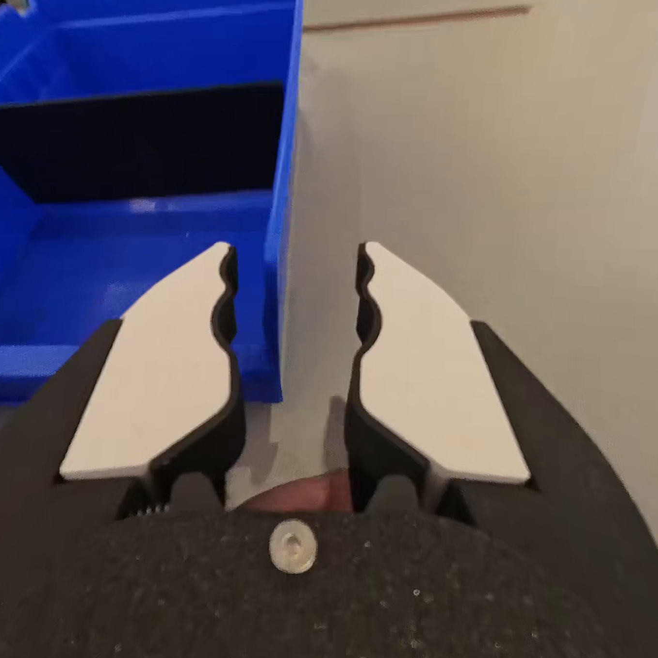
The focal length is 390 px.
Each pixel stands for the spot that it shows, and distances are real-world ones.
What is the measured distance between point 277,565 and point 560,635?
3.2 centimetres

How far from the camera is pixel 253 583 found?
0.05m

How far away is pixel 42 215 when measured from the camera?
0.26 m

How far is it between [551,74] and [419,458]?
0.41m

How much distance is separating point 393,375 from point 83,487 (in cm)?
5.6

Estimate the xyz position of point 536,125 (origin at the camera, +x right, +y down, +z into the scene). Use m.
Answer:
(0.159, -0.160, 0.296)

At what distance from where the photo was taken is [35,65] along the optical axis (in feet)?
0.82

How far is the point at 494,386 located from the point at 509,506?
0.02 meters

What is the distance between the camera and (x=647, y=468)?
0.18m

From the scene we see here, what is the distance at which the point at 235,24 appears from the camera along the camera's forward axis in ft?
0.88

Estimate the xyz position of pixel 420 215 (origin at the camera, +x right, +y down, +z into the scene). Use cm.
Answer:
(5.9, -7.7, 25.3)

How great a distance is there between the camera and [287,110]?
0.15 metres

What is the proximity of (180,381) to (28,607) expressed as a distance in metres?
0.04

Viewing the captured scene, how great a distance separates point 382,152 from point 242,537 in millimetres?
289

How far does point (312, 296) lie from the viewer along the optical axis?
0.22 metres

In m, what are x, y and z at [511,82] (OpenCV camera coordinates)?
(0.158, -0.218, 0.329)

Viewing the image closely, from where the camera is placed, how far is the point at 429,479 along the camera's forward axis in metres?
0.07

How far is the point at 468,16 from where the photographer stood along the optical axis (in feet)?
1.32
